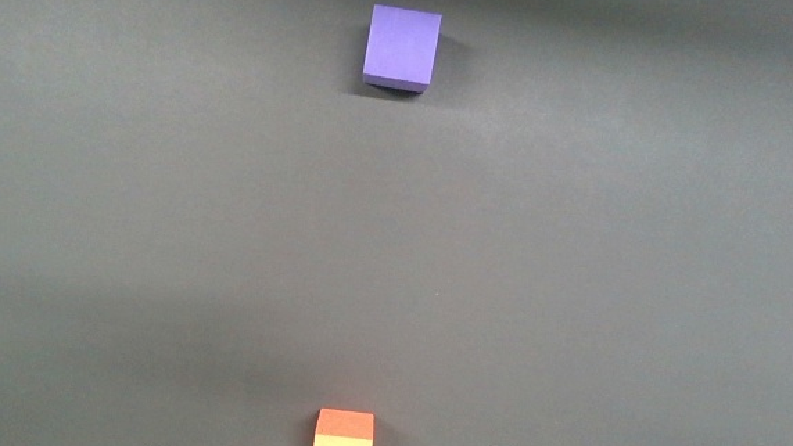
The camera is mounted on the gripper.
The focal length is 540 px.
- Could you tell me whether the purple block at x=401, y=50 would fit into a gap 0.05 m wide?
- no
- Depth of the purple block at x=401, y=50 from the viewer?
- Depth: 48.7 cm.
